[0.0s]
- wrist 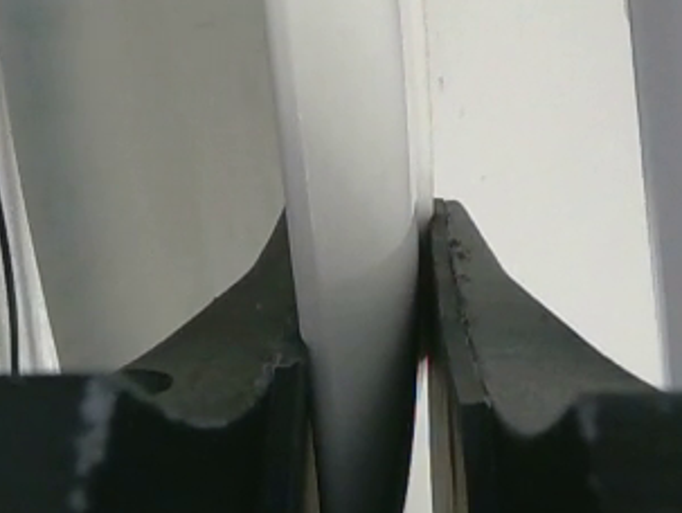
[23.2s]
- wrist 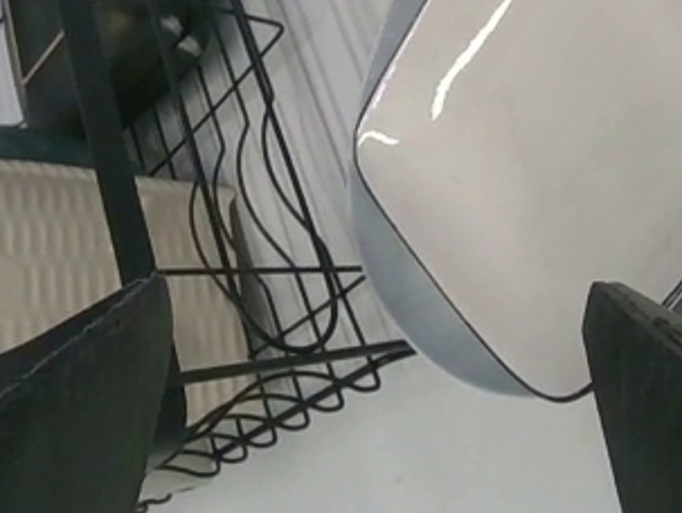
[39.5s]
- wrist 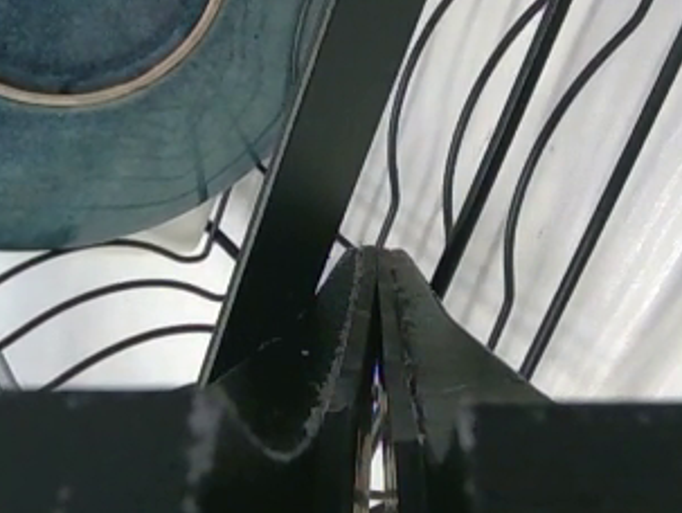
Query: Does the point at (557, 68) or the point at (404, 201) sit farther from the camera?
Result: The point at (404, 201).
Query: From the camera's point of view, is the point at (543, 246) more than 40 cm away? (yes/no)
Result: No.
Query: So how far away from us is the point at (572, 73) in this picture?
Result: 25.1 cm.
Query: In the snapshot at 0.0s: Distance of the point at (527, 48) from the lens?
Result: 48.2 cm.
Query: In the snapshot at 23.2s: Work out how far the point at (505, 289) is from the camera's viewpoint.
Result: 33.8 cm.
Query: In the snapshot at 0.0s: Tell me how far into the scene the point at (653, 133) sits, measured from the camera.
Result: 60.1 cm.
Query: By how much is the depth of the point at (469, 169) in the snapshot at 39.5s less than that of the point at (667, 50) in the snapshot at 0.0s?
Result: 30.7 cm.
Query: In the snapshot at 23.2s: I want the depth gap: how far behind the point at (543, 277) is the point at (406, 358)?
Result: 8.6 cm.
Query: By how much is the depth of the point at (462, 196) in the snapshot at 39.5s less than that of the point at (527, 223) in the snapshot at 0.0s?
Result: 20.0 cm.
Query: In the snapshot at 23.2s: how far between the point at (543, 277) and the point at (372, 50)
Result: 14.5 cm.
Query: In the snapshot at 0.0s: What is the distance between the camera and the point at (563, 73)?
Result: 50.1 cm.
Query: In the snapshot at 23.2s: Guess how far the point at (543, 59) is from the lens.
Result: 32.1 cm.
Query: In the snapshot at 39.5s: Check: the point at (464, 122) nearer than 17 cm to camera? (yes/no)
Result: No.
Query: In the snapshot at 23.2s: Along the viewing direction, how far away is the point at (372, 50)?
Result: 40.8 cm.
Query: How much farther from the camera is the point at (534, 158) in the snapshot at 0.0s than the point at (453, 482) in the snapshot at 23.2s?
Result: 8.6 cm.
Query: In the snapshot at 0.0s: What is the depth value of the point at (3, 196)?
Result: 32.4 cm.
